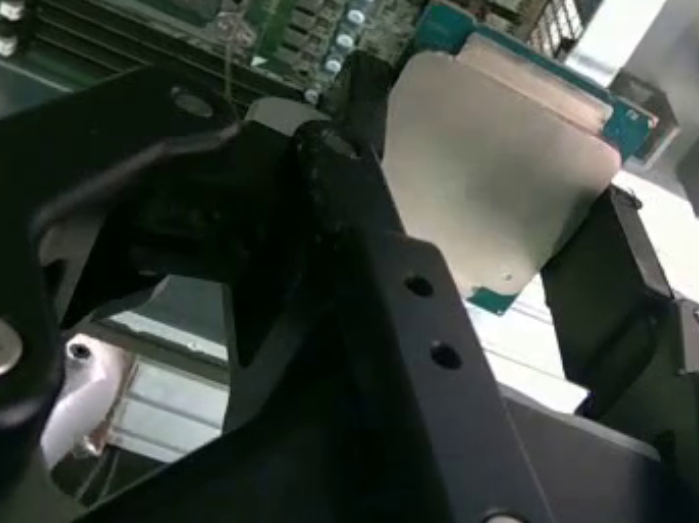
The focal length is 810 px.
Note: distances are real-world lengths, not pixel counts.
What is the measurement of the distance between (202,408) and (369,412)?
0.522 meters

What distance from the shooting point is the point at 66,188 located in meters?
0.082

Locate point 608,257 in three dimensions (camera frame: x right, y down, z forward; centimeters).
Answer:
(4.4, -0.1, 13.4)

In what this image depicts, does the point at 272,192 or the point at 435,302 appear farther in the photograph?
the point at 272,192

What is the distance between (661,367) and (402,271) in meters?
0.044

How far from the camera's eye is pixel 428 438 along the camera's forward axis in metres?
0.067

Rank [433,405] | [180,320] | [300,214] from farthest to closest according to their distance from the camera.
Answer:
[180,320] → [300,214] → [433,405]

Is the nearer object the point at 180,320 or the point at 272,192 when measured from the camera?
the point at 272,192

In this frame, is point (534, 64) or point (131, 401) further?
point (131, 401)

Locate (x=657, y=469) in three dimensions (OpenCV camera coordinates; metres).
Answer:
(0.034, 0.023, 0.088)

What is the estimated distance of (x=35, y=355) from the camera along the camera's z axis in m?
0.065

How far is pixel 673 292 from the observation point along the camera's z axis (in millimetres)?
121

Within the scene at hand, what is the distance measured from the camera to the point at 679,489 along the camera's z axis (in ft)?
0.282

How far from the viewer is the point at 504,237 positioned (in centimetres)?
14.7

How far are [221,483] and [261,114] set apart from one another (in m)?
0.066

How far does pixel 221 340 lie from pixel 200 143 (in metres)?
0.234

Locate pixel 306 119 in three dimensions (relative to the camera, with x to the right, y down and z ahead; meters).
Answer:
(-0.007, -0.022, 0.125)

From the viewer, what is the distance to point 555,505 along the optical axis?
0.253 feet

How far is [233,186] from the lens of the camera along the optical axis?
103 millimetres

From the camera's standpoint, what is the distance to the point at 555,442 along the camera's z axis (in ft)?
0.278

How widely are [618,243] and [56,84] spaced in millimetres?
367

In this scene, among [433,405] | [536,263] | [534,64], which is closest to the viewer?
[433,405]
